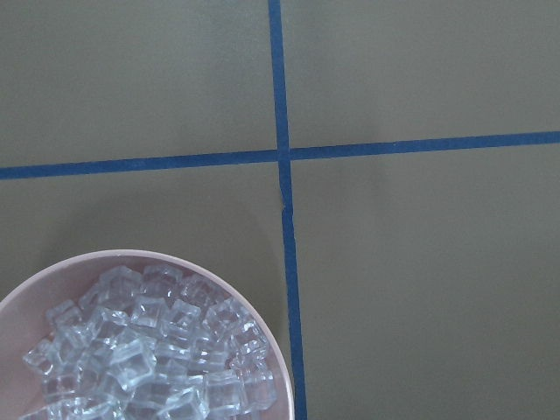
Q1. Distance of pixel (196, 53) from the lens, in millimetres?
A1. 341 mm

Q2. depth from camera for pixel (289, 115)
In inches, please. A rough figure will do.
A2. 13 in

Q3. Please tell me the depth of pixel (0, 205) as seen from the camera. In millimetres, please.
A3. 336 mm

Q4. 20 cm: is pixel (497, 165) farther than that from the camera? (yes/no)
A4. Yes

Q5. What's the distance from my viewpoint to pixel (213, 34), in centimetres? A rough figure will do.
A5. 34 cm

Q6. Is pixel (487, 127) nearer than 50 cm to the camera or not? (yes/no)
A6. Yes

